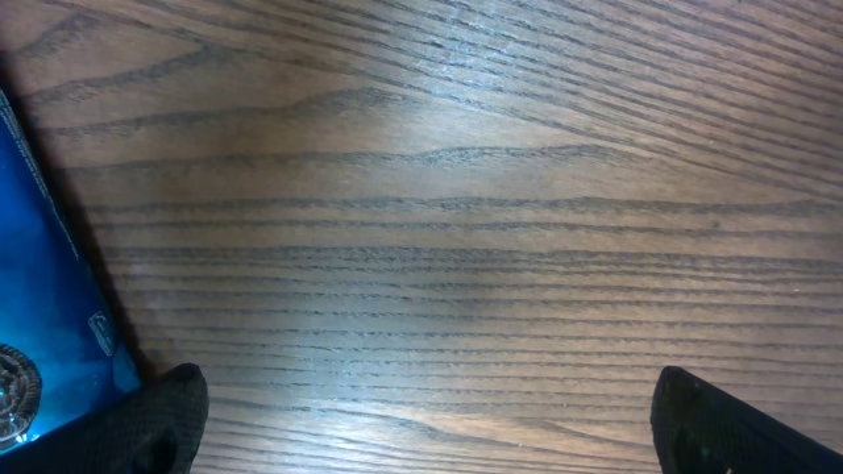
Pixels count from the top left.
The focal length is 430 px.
<question>What is the depth gap between the gripper fingertips and the blue Oreo pack at (66, 361), along the approach direction only, in centimeters? Answer in a sentence.</question>
<answer>For the fingertips to be even with the blue Oreo pack at (66, 361), the arm must advance 2.4 centimetres.</answer>
<question>I need to center on the blue Oreo pack at (66, 361). Shift left or right? Answer in a sentence.</question>
<answer>The lateral correction needed for the blue Oreo pack at (66, 361) is to the left.</answer>
